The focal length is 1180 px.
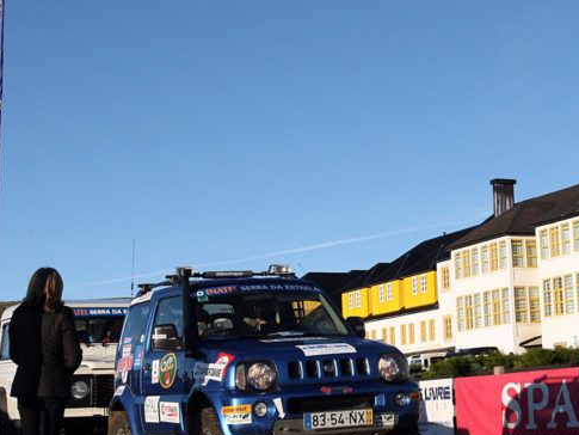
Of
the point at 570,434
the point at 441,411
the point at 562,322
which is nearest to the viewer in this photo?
the point at 570,434

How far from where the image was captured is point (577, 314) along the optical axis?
68.0 meters

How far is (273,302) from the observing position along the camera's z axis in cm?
1205

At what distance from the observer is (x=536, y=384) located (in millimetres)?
18350

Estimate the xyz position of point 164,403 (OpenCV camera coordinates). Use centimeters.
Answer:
(-123, 184, 1185)

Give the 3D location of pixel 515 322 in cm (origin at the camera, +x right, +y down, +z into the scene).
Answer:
(1420, 659, 7360)

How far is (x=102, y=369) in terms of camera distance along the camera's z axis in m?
16.4

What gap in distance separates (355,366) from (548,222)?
63713 mm

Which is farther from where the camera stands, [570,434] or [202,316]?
[570,434]

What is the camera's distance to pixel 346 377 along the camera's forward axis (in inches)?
421

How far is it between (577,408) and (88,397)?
276 inches

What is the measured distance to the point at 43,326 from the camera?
370 inches

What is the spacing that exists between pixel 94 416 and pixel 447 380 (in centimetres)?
788

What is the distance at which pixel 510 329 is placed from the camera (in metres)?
73.9

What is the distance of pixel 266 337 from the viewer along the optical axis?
1162cm

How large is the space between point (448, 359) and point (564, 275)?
118 ft

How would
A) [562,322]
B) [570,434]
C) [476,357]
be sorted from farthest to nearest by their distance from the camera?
1. [562,322]
2. [476,357]
3. [570,434]

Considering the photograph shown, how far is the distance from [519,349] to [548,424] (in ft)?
186

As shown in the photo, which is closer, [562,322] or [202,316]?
[202,316]

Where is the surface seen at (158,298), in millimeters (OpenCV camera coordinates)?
(-1385, 853, 12672)

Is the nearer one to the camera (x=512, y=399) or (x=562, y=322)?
(x=512, y=399)

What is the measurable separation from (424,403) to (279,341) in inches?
473

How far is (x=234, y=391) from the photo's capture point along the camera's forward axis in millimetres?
10415
